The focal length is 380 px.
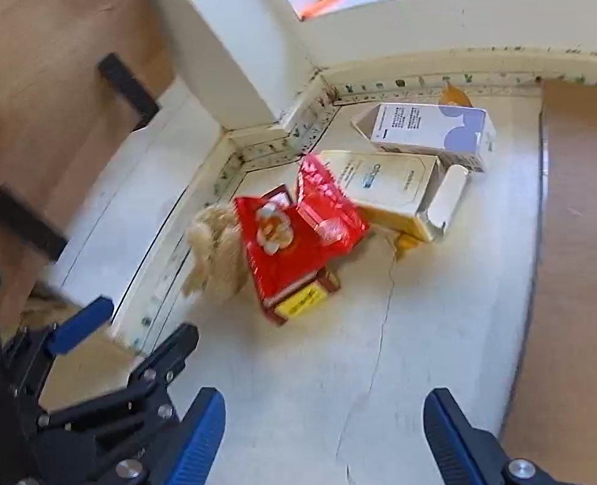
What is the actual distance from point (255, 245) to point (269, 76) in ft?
0.689

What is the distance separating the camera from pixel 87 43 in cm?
24.3

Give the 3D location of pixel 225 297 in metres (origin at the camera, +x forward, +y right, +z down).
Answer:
(0.333, -0.067, 0.048)

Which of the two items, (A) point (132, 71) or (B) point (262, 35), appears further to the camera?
(B) point (262, 35)

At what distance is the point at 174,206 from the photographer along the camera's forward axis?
0.410m

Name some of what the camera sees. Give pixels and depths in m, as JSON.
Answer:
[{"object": "loofah", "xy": [216, 254], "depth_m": 0.296}, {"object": "cream carton", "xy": [397, 193], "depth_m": 0.255}, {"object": "red snack wrapper", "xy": [299, 236], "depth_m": 0.259}, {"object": "white carton", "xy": [427, 128], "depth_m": 0.243}]

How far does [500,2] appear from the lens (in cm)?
26.8

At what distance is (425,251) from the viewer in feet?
0.871

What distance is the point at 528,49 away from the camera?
0.291 metres

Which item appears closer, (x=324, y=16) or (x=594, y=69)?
(x=594, y=69)

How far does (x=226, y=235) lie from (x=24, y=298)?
186 millimetres

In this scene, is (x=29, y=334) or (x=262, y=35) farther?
(x=262, y=35)

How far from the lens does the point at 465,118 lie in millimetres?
226

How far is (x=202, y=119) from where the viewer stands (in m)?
0.427

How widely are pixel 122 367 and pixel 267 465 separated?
0.219m

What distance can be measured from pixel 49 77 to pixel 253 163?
26.6 centimetres

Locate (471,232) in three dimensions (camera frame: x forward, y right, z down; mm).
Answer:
(255, 126, -10)

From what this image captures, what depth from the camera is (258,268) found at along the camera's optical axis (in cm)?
27.6
